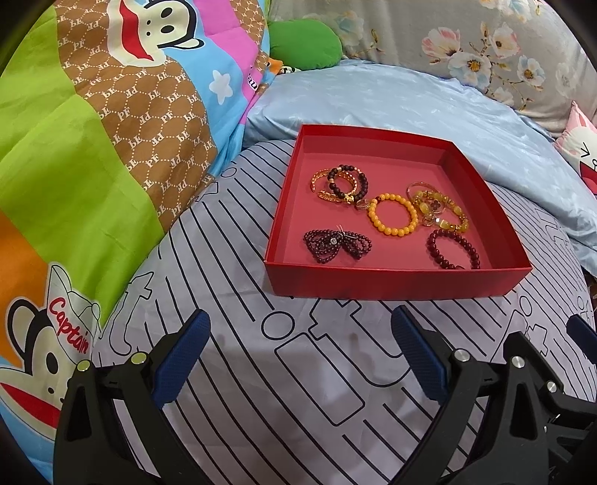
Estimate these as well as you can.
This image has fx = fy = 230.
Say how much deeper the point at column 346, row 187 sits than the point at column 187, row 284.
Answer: 7.6 cm
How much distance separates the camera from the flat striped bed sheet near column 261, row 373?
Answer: 14.9 cm
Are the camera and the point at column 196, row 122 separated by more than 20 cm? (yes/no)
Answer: yes
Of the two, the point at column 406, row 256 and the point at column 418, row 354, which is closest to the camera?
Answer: the point at column 418, row 354
